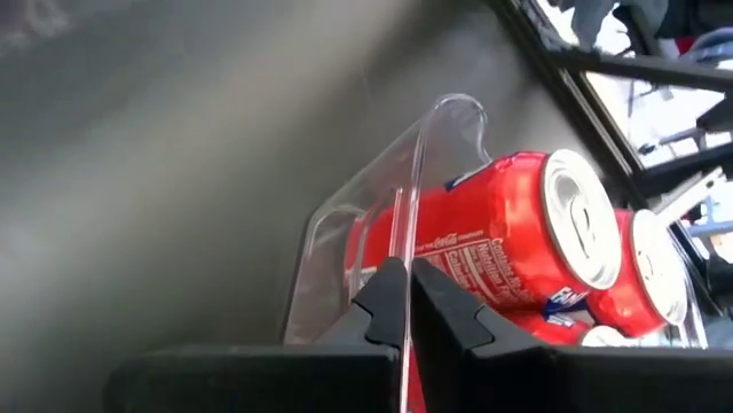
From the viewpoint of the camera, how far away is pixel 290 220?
0.712 ft

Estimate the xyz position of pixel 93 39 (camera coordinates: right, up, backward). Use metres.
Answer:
(-0.135, 0.083, -0.179)

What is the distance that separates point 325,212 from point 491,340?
176mm

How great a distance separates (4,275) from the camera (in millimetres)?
138

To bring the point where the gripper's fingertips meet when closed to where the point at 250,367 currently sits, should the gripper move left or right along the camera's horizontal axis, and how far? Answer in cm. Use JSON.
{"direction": "left", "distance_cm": 2.1}

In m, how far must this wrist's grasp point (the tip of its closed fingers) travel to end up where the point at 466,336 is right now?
0.048

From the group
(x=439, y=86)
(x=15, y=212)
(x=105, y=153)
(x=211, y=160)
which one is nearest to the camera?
(x=15, y=212)

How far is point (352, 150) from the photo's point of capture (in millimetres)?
261

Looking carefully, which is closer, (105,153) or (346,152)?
(105,153)

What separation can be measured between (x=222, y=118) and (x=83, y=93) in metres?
0.063

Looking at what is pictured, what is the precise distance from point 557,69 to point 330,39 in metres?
0.327

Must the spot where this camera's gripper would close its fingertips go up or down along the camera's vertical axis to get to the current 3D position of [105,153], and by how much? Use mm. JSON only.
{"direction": "up", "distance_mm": 45}

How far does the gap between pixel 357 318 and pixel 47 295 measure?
0.146 metres

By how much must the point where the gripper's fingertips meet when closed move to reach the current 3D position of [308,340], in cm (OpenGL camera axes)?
(-4.3, -5.0, -8.7)

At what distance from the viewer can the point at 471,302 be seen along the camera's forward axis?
0.075 meters

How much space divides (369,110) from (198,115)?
126 mm

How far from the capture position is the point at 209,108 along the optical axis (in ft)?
0.675

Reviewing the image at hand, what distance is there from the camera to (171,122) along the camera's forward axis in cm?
19.1

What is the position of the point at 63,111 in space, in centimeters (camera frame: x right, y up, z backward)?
(-13.7, 4.4, -16.4)

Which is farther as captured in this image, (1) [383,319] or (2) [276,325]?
(2) [276,325]

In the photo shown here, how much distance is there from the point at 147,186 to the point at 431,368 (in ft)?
0.530

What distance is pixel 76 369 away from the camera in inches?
5.62

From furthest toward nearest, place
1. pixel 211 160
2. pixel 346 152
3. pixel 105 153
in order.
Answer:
pixel 346 152 → pixel 211 160 → pixel 105 153

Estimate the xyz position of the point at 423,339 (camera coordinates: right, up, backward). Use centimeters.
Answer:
(1.2, -2.9, -8.2)

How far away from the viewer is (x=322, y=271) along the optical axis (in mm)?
214

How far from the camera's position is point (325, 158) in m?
0.245

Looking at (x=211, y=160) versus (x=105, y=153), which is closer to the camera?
(x=105, y=153)
